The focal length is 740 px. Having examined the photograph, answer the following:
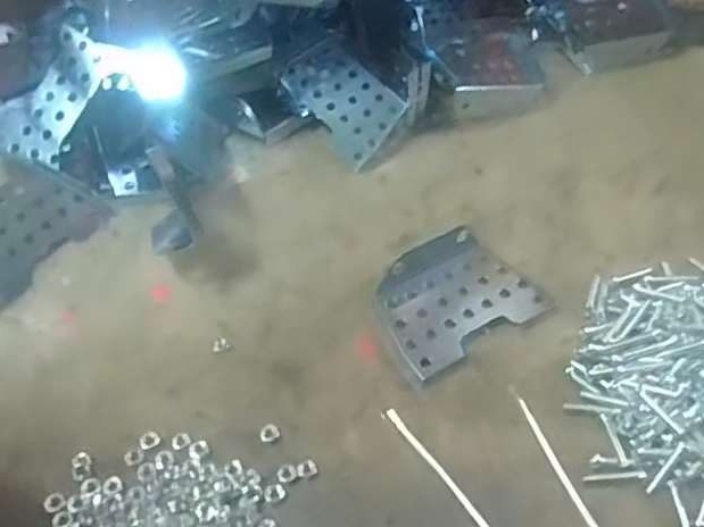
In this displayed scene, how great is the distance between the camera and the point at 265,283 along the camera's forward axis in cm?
32.7

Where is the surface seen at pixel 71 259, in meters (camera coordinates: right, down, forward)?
(-0.128, -0.002, 0.335)

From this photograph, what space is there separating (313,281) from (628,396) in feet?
0.452

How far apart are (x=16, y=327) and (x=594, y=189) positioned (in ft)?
0.905

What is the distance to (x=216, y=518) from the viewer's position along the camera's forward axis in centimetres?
25.3

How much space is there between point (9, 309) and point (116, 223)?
0.203 ft

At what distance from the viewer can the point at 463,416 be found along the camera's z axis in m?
0.288

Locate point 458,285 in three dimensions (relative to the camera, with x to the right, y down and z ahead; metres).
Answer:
(0.047, 0.010, 0.321)

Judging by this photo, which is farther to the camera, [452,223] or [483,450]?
[452,223]

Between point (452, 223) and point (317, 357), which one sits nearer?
point (317, 357)

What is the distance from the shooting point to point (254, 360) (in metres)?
0.302

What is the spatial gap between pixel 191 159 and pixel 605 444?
0.233 metres

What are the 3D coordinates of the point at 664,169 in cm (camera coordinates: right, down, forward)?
(15.9, -4.8, 37.4)

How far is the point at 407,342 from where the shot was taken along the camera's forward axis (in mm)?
301

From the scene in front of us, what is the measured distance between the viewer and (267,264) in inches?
13.12

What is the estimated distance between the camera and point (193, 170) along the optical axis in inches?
14.51

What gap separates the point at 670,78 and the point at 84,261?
13.22 inches

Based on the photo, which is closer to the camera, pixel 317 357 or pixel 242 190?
pixel 317 357

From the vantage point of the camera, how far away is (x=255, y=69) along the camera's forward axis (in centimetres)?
37.0

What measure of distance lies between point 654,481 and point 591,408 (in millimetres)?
34

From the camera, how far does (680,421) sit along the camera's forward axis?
10.66 inches

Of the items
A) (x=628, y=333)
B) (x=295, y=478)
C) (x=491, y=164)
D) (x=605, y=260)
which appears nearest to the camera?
(x=295, y=478)

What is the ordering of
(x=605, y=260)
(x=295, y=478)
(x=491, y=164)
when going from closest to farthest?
1. (x=295, y=478)
2. (x=605, y=260)
3. (x=491, y=164)
